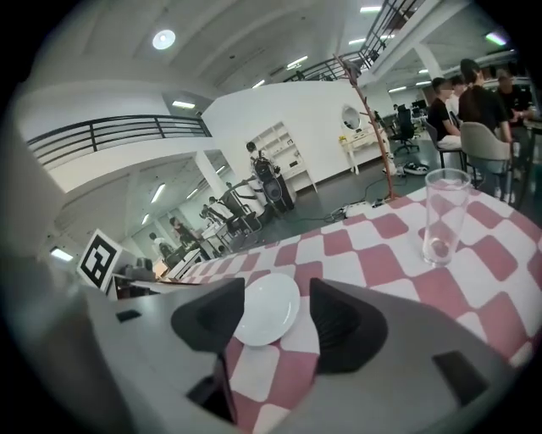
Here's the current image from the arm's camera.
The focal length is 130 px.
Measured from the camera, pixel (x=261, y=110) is 2.74 m away.
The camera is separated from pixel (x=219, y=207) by 2.25 m.
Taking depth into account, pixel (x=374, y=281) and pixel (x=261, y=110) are 3.88 m apart.
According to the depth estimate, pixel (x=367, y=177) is 2.20 m from the camera.
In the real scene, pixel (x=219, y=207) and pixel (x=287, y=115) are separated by 2.73 m, point to point.
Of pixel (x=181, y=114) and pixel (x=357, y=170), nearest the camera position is pixel (x=357, y=170).
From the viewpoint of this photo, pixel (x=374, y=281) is 0.16 m away.
